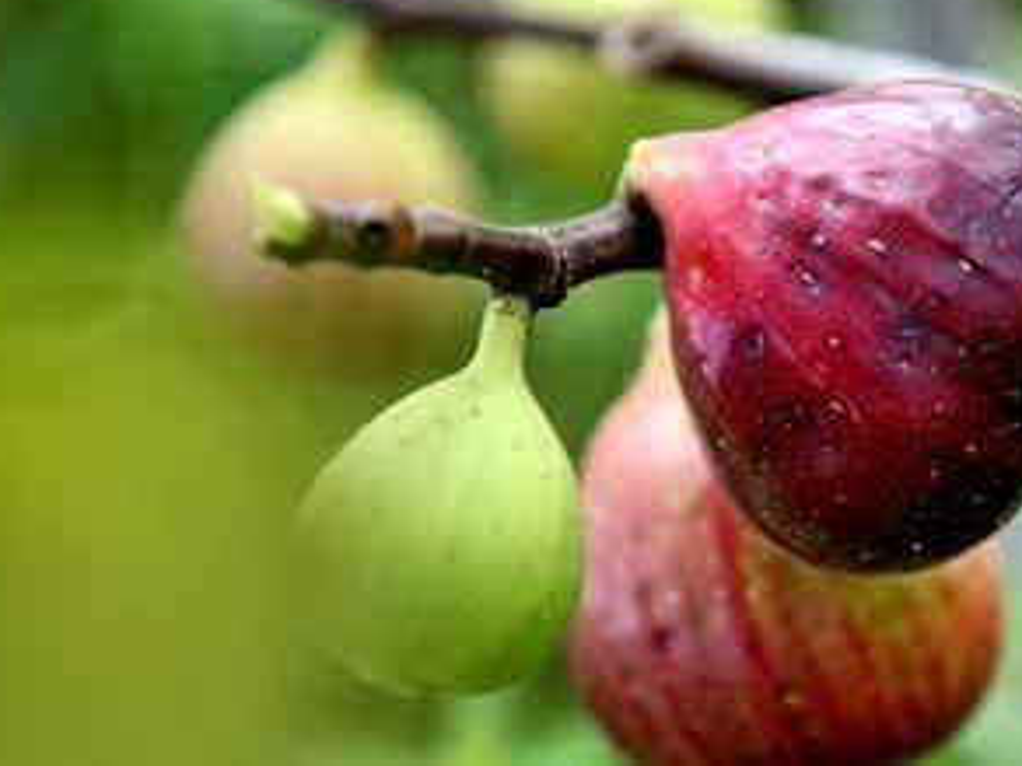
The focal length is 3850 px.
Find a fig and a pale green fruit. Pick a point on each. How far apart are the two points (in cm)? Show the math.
Fig: at (890, 309), depth ≈ 38.3 cm
Pale green fruit: at (449, 529), depth ≈ 36.1 cm
Difference across the image ≈ 4.7 cm
Depth difference = 38.3 − 36.1 = 2.2 cm
Total distance = √(difference across the image² + depth difference²) = √(4.7² + 2.2²) = 5.2 cm
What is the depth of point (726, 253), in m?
0.394
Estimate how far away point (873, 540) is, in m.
0.388
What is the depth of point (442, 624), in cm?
35.9
